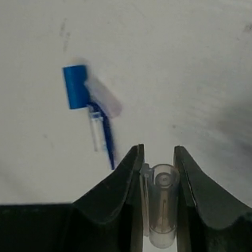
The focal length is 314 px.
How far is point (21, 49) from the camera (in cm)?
27.7
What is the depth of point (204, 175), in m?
0.10
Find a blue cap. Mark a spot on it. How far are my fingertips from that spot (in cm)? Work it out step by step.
Where the fingertips would meet: at (160, 136), depth ≈ 14.9 cm
Blue cap: at (74, 87), depth ≈ 22.0 cm
Ahead = object depth - fingertip depth = 22.0 - 14.9 = 7.1 cm
Right of the fingertips ≈ -6.1 cm
Down from the fingertips ≈ -2.6 cm
Distance = √(ahead² + right² + down²) = √(7.1² + (-6.1)² + (-2.6)²) = 9.7 cm
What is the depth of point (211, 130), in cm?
17.3
